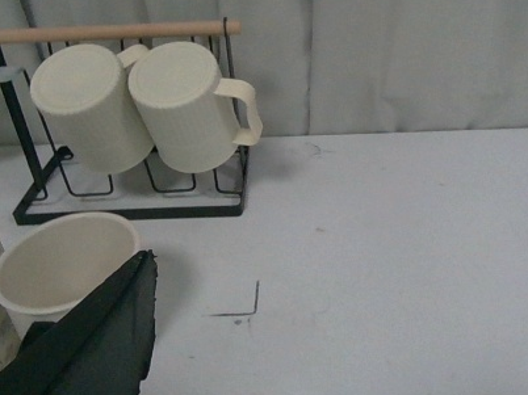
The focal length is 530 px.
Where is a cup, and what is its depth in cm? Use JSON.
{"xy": [62, 264], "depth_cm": 39.7}
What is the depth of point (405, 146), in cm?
62.9
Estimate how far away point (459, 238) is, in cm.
49.0
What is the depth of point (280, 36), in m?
0.558
